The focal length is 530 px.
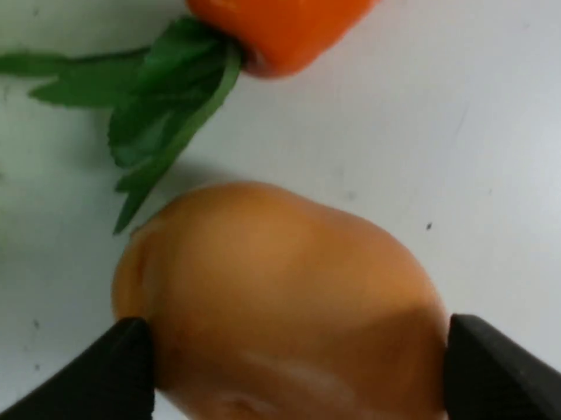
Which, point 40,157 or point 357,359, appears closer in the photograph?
point 357,359

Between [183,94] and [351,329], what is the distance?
0.083 m

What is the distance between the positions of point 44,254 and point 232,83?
3.21 inches

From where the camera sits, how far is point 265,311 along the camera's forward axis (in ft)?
0.338

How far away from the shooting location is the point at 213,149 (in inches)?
6.34

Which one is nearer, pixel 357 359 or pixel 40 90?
pixel 357 359

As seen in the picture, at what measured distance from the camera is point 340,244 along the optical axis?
4.34 inches

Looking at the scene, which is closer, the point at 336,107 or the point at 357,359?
the point at 357,359

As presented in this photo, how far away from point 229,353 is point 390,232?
0.079 meters

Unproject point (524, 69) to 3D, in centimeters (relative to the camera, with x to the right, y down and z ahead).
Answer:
(7.1, -4.1, 15.6)

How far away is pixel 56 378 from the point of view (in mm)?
89

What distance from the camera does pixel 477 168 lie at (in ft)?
0.526

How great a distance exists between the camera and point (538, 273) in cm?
16.6

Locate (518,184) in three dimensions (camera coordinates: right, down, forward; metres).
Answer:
(0.072, -0.008, 0.161)

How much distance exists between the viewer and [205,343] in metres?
0.103

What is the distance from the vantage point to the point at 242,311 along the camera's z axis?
0.103 meters

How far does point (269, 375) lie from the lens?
10.1 cm

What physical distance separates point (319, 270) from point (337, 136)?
0.209 feet

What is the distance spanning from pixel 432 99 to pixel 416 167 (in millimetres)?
20

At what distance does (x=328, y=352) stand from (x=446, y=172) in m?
0.081

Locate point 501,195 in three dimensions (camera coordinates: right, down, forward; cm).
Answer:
(6.7, -0.4, 16.2)
